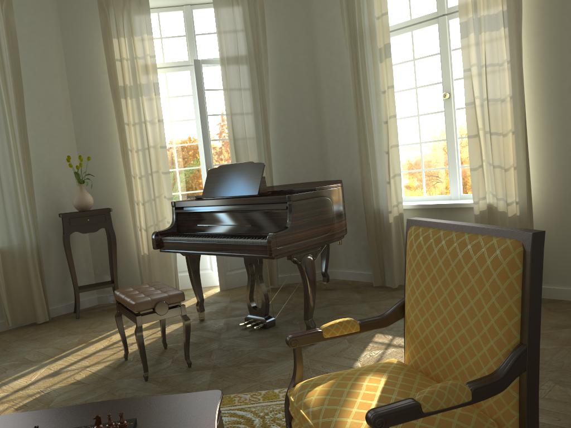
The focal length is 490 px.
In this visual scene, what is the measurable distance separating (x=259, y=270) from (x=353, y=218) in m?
1.71

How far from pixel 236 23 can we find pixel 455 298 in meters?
4.61

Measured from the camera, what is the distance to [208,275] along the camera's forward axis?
6.13m

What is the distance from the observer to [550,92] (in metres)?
4.09

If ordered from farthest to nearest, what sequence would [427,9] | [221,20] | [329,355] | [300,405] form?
1. [221,20]
2. [427,9]
3. [329,355]
4. [300,405]

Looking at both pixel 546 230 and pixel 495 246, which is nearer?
pixel 495 246

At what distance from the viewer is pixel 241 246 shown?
367 centimetres

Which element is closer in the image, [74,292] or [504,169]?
[504,169]

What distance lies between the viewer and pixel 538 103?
416 centimetres

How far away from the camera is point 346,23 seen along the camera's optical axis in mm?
5083

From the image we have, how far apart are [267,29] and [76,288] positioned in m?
3.55

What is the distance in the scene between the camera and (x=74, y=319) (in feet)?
17.2

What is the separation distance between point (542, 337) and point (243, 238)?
2.23m

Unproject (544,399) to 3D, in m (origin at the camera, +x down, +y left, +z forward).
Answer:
(0.98, -1.36, 2.60)

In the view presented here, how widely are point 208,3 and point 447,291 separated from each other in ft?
17.1

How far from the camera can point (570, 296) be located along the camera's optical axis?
13.7ft

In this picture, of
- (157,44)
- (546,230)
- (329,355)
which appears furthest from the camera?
(157,44)

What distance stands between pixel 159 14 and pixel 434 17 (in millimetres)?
3152

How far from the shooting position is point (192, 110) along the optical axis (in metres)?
5.98

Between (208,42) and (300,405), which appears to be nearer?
(300,405)

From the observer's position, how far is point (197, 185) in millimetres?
6054

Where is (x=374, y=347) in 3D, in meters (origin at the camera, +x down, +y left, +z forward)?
(0.97, -0.64, 3.57)

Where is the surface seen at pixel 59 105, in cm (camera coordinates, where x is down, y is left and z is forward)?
(-122, 252, 551)
